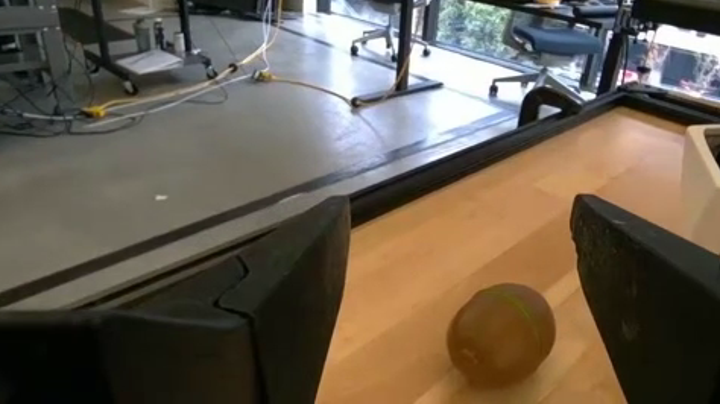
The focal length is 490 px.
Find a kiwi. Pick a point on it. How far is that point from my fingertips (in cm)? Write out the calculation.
Where the fingertips would meet: pixel (462, 221), depth ≈ 11.0 cm
Kiwi: pixel (502, 331), depth ≈ 26.2 cm
Forward = object depth - fingertip depth = 26.2 - 11.0 = 15.2 cm
Right of the fingertips ≈ 3.6 cm
Down from the fingertips ≈ 8.6 cm
Distance = sqrt(forward^2 + right^2 + down^2) = sqrt(15.2^2 + 3.6^2 + 8.6^2) = 17.8 cm
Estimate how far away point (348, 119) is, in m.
2.726
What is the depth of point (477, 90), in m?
3.394
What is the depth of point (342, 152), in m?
2.343
